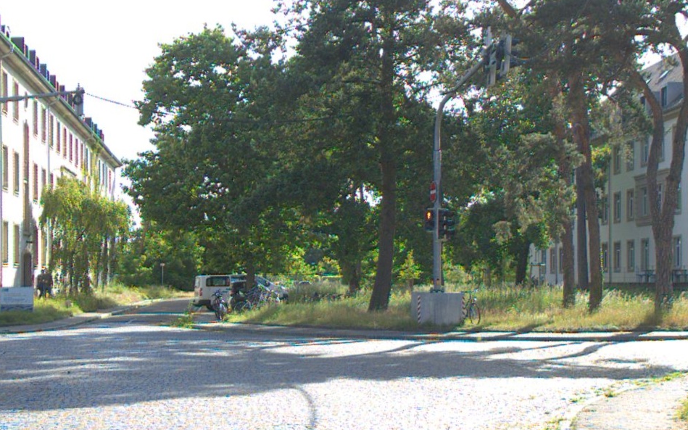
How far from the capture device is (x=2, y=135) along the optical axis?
5531 centimetres

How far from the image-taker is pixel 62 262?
210 feet

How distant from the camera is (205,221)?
55.9m

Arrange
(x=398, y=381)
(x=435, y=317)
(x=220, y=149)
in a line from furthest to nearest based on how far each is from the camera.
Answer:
(x=220, y=149), (x=435, y=317), (x=398, y=381)

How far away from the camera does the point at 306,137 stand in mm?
41829

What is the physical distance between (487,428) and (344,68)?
3058cm

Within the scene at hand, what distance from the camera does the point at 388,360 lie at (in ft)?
73.7

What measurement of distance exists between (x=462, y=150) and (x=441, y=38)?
3.53 meters

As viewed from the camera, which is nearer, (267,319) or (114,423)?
(114,423)

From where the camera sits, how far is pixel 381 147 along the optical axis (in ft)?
131

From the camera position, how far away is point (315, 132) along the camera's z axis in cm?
4189

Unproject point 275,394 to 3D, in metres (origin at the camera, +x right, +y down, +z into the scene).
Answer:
(-0.92, 2.28, 15.51)

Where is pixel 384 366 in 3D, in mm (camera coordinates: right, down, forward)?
(732, 2606, 21026)

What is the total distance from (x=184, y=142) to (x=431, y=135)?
17.5 m

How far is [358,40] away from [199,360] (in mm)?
19477

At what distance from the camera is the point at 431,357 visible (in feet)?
76.8

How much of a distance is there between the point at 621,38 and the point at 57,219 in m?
40.4

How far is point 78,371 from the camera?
1942cm

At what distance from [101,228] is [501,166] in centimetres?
3104

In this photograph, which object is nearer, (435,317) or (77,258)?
(435,317)

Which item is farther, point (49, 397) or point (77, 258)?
point (77, 258)

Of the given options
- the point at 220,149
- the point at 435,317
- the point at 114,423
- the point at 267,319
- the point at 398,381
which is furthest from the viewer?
the point at 220,149

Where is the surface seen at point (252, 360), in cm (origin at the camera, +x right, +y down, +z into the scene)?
(-176, 267, 2238)
